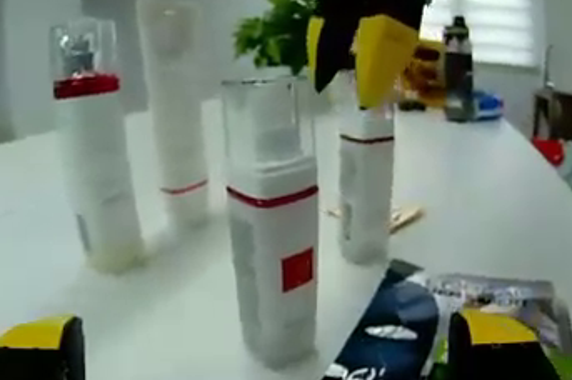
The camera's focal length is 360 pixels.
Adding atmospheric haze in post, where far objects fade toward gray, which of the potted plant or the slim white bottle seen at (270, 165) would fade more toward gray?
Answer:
the potted plant
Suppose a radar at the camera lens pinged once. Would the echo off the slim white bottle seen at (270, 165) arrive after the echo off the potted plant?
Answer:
no
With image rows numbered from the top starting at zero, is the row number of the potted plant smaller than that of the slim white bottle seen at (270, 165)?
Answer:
yes
